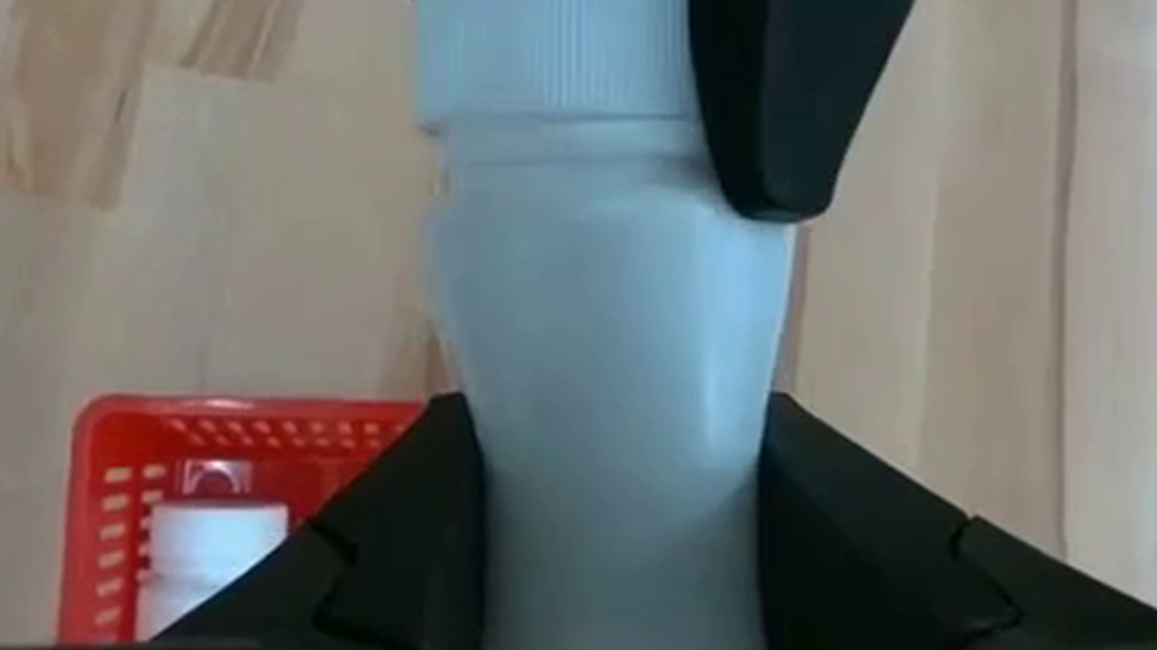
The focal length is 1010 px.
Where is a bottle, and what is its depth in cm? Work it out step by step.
Pixel: (607, 280)
Opposite edges: (455, 366), (773, 347)
Apparent span = √((773 − 455)² + (366 − 347)²) = 319 px
True span ≈ 2.9 cm
Depth = focal length × true span / apparent span = 1010 × 2.9 / 319 = 9.2 cm
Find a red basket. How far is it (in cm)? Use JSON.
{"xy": [165, 450], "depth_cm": 26.4}
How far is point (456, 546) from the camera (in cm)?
7.6
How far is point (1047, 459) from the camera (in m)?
0.34
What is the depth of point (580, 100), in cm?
8.6
